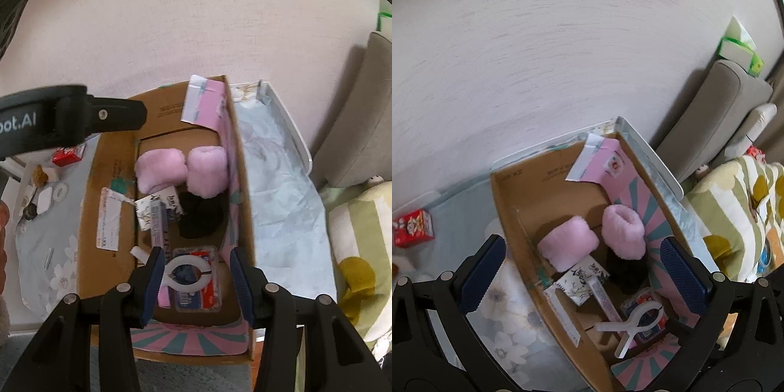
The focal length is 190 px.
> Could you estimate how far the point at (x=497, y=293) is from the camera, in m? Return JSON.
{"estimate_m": 0.243}
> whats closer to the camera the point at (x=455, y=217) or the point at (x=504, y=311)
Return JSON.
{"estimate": "point at (x=504, y=311)"}
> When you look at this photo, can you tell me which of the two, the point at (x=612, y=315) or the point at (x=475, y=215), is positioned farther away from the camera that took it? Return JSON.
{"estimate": "point at (x=475, y=215)"}
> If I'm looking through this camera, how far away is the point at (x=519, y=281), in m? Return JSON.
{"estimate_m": 0.265}
